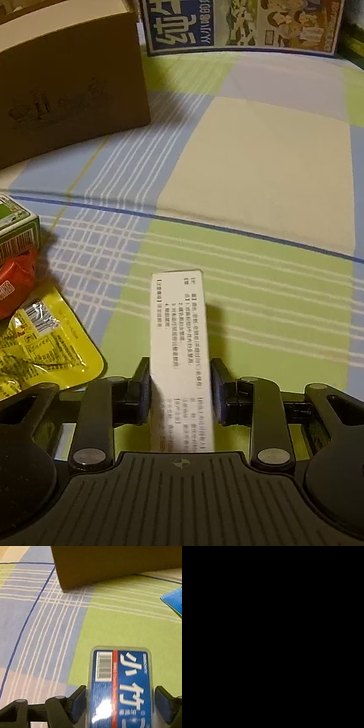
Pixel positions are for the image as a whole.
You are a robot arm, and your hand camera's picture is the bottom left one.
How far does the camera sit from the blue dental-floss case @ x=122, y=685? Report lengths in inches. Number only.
5.1
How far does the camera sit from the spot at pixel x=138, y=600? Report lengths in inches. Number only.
8.6
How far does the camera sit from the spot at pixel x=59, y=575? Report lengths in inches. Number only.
8.0
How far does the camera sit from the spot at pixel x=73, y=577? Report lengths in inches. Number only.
8.5
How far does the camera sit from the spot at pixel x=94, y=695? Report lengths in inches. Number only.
5.1
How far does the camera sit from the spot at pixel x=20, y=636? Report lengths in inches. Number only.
8.0
